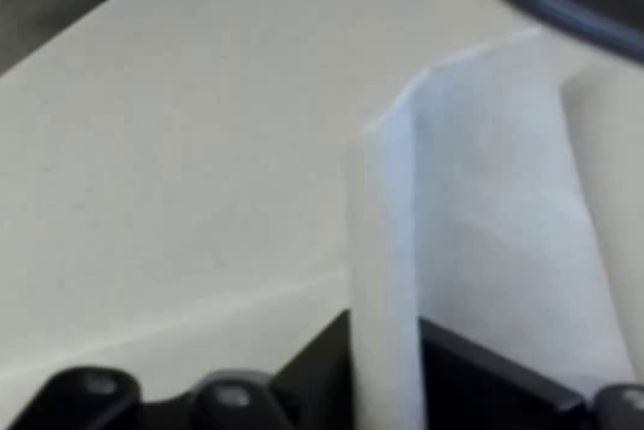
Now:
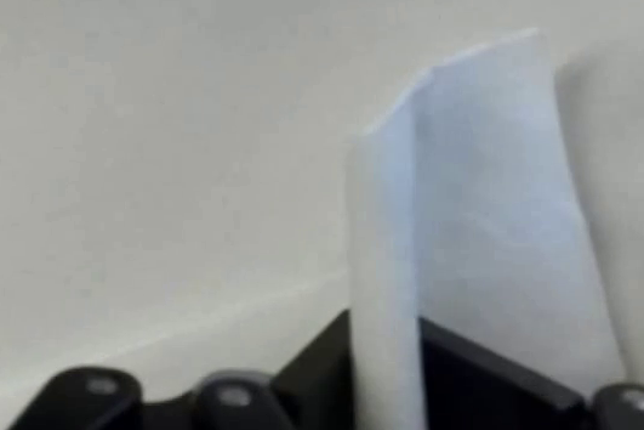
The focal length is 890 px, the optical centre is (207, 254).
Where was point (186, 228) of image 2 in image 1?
[273, 292]
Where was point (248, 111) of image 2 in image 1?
[346, 176]
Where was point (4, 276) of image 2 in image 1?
[75, 328]
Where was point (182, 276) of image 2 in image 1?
[266, 341]
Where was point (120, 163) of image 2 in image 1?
[209, 219]
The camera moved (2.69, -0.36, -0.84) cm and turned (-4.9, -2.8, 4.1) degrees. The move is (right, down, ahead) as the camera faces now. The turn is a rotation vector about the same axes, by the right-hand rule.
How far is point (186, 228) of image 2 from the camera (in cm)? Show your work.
In image 1: (273, 292)
Lens distortion: small
Without the rotation = (273, 292) rotated by (4.9, 2.8, -4.1) degrees = (317, 209)
Parallax in x = 317 - 186 = 131 px
Pixels from centre = 317 - 207 = 110 px
Depth = (focal length * move right - pixels from centre * move ahead) / parallax = (890 * 2.69 - 110 * (-0.84)) / 131 = (2394.1 - (-92.4)) / 131 = 2486.5 / 131 = 19.0 cm
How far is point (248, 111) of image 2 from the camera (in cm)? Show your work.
In image 1: (346, 176)
Lens distortion: small
Without the rotation = (346, 176) rotated by (4.9, 2.8, -4.1) degrees = (384, 86)
Parallax in x = 384 - 248 = 136 px
Pixels from centre = 384 - 207 = 177 px
Depth = (focal length * move right - pixels from centre * move ahead) / parallax = (890 * 2.69 - 177 * (-0.84)) / 136 = (2394.1 - (-148.68)) / 136 = 2542.78 / 136 = 18.7 cm
